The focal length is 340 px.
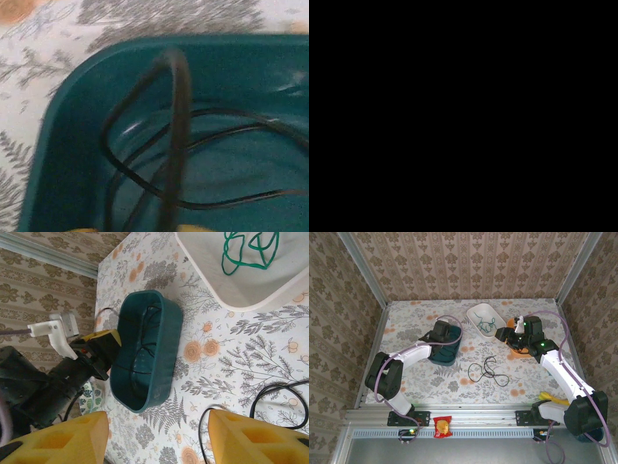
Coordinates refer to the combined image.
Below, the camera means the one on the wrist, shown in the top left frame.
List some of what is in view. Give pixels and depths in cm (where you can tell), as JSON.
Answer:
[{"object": "teal tray", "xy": [56, 154], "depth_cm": 15.5}, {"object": "black cable", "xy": [175, 136]}]

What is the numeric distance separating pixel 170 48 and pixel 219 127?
0.066m

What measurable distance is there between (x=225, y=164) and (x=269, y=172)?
0.023 metres

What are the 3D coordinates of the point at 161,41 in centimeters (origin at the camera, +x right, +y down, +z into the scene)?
(0.3, -3.4, 15.7)

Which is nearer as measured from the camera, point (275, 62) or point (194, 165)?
point (275, 62)

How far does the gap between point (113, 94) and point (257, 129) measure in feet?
0.277

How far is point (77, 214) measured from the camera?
181 millimetres

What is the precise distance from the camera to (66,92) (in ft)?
0.507

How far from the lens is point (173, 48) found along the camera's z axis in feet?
0.505

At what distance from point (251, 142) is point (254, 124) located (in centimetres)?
1.0

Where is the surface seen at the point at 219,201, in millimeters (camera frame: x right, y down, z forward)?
(35, 47, 189)

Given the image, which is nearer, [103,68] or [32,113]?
[103,68]

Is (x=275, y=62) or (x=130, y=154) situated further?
(x=130, y=154)

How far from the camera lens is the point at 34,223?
0.140 m

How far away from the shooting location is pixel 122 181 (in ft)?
0.652

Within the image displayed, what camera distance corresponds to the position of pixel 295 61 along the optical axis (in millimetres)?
152

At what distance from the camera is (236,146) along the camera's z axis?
0.649 ft

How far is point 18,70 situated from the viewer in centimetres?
24.4
